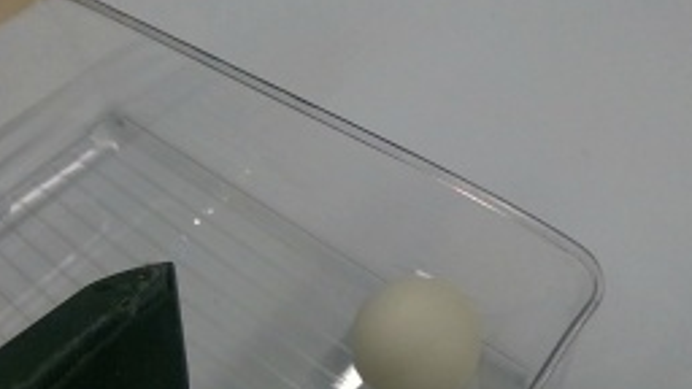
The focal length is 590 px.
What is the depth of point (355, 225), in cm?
24.9
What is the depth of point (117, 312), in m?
0.072
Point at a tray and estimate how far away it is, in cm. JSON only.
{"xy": [71, 152], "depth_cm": 28.6}
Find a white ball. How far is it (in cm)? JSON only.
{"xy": [417, 333], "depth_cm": 17.6}
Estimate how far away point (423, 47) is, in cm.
31.3
